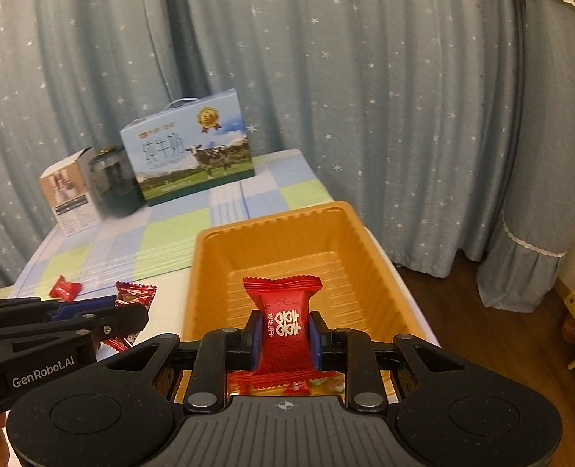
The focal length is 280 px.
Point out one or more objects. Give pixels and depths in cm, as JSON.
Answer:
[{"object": "bright red candy", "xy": [284, 325], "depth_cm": 13.1}]

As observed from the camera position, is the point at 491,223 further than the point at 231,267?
Yes

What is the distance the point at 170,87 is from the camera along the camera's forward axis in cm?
63.4

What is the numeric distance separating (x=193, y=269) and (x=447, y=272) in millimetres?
1255

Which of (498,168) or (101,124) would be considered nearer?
(101,124)

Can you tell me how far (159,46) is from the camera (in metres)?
0.558

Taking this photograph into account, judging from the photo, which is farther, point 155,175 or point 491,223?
point 491,223

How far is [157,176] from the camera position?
23.62 inches

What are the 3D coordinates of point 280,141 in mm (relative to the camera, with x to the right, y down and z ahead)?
(-20, -279, 827)

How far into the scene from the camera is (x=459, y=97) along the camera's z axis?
78.8 cm

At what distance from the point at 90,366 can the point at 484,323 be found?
139.1 centimetres

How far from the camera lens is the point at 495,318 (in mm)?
1013

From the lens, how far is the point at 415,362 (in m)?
0.069

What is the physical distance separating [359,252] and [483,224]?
1.173 m

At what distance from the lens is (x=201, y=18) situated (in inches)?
21.75

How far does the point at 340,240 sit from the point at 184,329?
0.238m

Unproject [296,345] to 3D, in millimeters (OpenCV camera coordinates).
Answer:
(4, 53, 127)

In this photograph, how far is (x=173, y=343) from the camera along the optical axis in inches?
3.25
